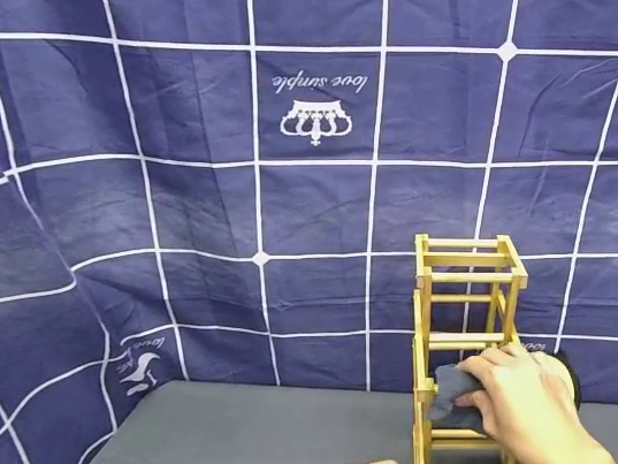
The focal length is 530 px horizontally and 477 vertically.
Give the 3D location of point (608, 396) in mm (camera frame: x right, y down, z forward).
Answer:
(486, 303, 785)

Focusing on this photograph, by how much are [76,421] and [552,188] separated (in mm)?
728

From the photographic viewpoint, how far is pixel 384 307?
82.4cm

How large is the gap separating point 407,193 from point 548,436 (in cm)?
39.4

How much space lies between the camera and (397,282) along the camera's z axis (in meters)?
0.80

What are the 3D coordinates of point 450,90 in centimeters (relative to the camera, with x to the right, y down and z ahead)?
(17.3, -19.5, 63.6)

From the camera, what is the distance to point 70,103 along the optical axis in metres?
0.72

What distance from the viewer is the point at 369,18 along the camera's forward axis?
0.61 meters

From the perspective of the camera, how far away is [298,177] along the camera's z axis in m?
0.72

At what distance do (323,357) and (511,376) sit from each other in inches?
17.82

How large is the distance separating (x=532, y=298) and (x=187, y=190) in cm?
51.6

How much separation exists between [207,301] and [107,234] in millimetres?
175

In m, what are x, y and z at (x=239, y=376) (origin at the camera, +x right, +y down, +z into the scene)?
(-0.111, 0.270, 0.940)

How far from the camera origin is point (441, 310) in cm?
78.0

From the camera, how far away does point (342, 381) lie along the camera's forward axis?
35.46 inches

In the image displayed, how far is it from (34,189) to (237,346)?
0.38 meters

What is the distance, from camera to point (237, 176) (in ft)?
2.38

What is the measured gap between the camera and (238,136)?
696 millimetres
